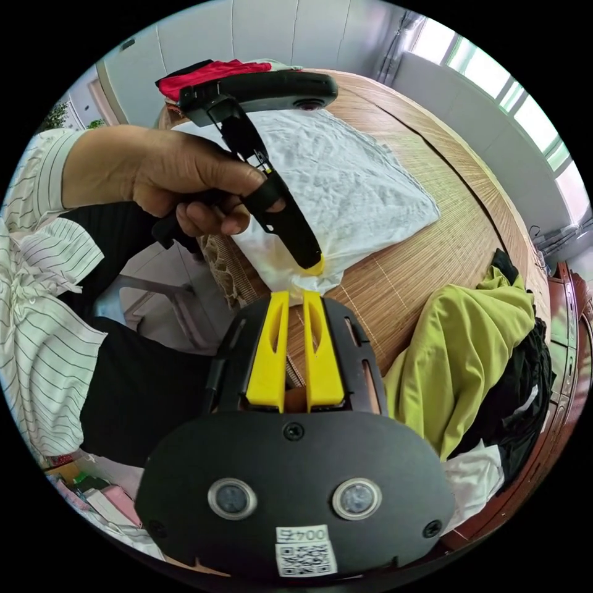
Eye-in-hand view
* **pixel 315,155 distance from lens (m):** 0.246
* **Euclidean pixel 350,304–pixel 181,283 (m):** 0.792
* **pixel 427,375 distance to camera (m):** 0.158
